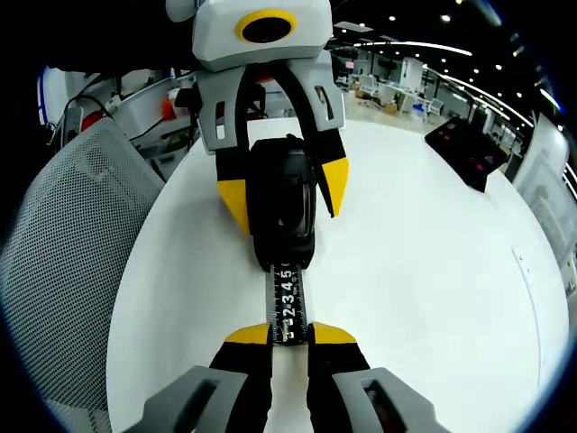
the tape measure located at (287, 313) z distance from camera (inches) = 4.7
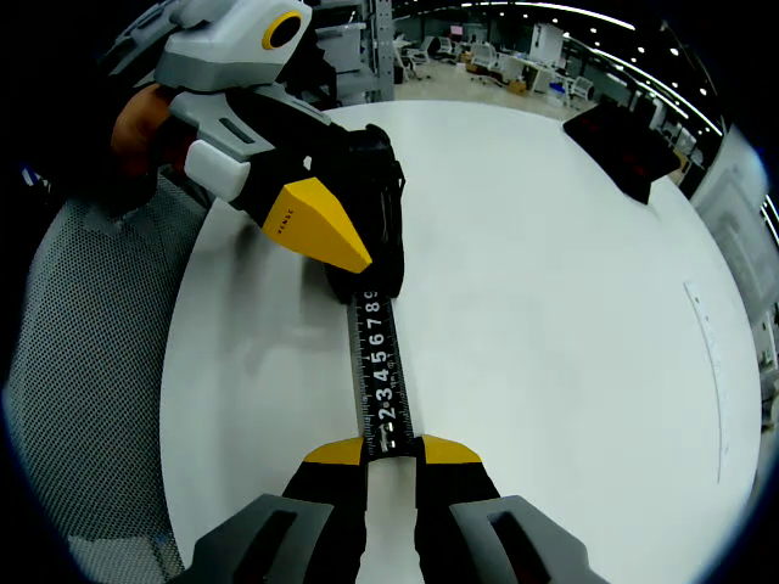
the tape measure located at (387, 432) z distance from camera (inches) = 4.2
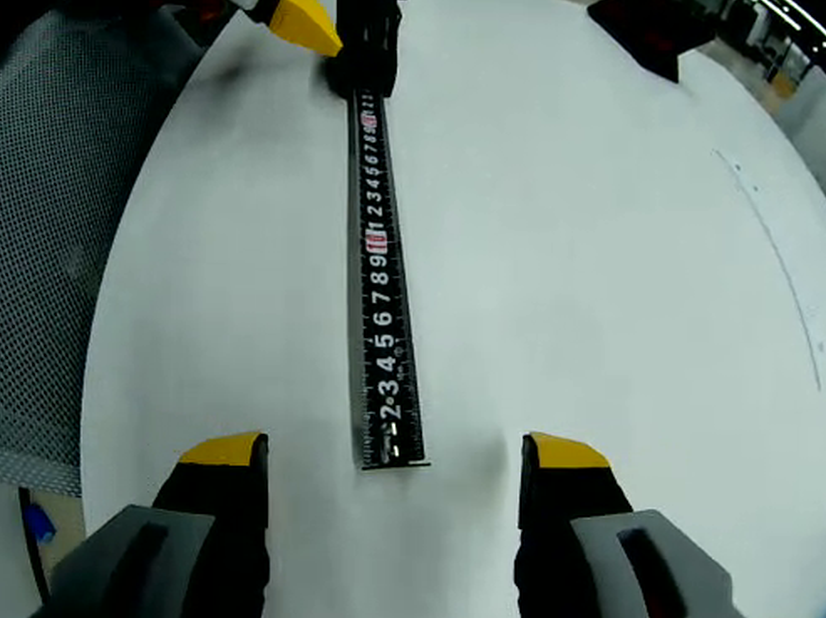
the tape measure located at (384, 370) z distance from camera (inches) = 5.4
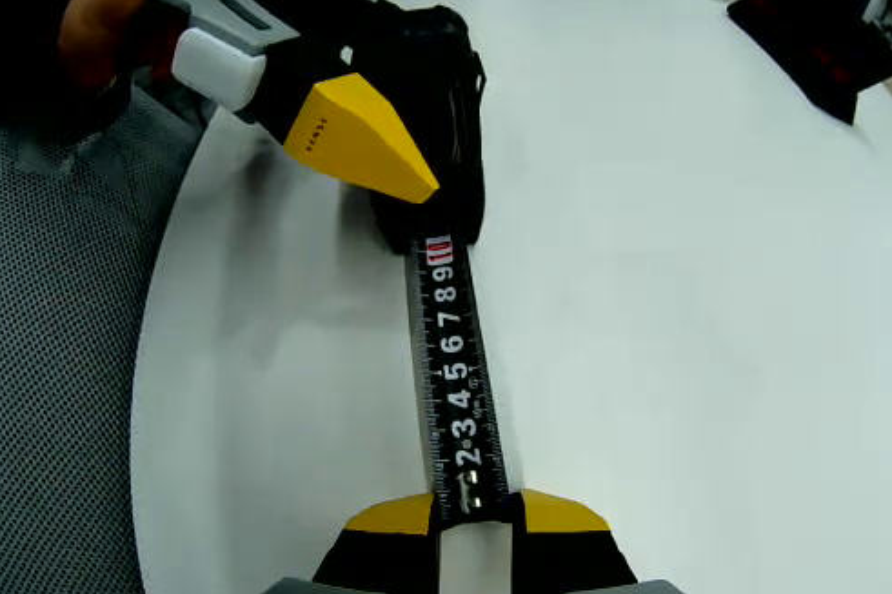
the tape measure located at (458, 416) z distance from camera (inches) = 4.6
